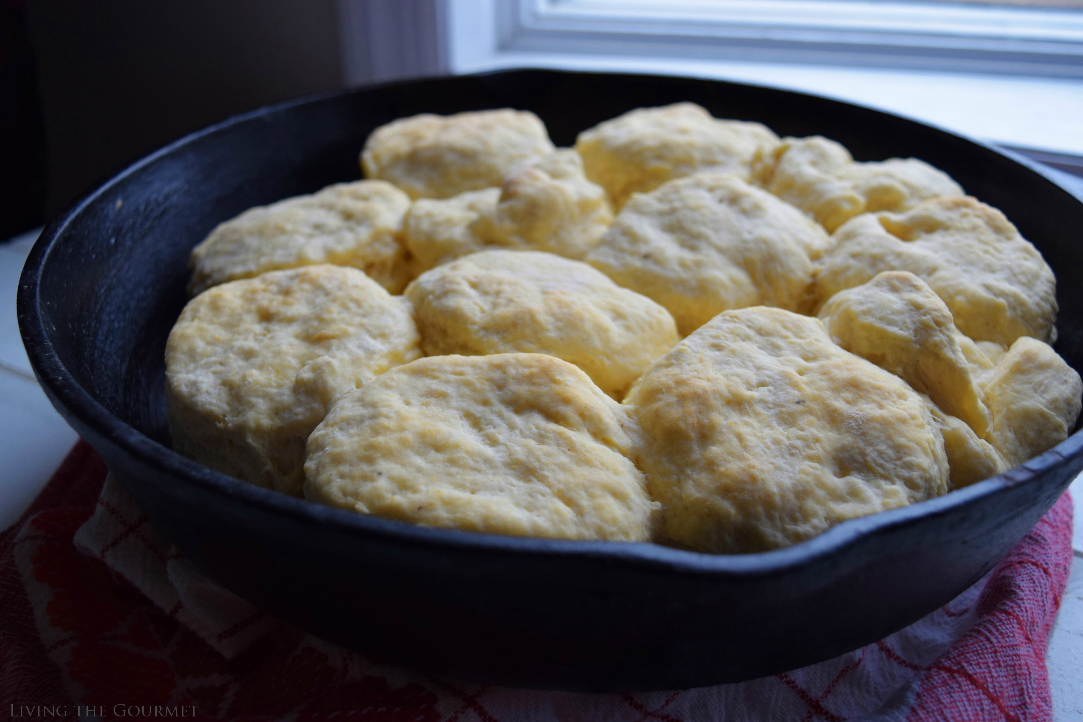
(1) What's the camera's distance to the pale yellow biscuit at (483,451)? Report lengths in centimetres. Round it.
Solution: 21 centimeters
